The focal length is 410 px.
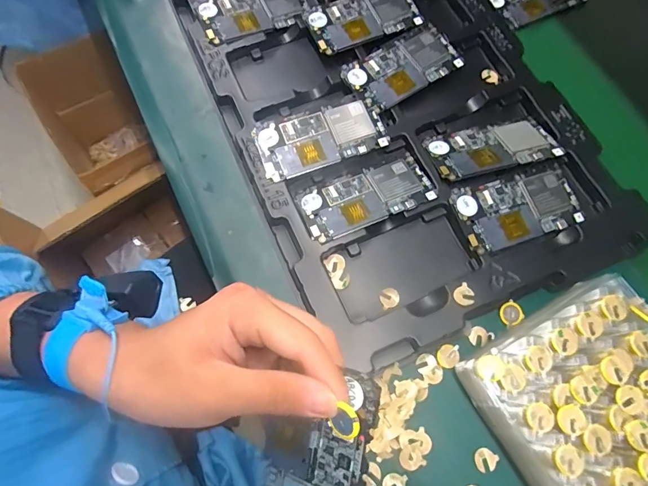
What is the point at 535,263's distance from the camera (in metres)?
0.371

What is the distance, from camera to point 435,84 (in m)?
0.435

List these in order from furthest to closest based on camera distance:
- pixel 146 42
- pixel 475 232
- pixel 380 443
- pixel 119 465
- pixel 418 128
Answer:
pixel 146 42 > pixel 418 128 > pixel 475 232 > pixel 380 443 > pixel 119 465

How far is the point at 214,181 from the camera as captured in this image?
413mm

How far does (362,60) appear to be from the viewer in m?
0.440

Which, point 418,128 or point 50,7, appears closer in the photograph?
point 418,128

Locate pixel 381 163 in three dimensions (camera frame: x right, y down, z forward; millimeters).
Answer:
(57, -79, 410)

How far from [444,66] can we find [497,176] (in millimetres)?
139

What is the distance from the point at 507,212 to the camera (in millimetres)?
387

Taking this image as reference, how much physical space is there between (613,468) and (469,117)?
328mm

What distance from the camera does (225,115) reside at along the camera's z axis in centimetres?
42.9

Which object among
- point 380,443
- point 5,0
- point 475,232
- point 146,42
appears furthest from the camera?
point 5,0

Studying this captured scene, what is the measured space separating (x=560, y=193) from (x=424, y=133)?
5.69 inches

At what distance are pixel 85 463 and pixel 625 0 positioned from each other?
1409mm

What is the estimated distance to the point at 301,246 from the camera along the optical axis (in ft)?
1.225

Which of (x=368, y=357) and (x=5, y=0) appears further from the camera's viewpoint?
(x=5, y=0)

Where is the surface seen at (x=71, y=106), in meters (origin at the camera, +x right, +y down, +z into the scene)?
(-0.657, -0.355, 1.068)

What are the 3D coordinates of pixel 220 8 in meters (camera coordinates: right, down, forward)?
(-0.117, -0.265, 0.463)

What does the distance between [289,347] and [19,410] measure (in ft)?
0.533

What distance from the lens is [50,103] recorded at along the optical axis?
1.051 m

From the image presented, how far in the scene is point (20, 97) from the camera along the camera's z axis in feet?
4.104

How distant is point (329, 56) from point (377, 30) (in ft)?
0.205

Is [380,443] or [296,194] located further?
[296,194]
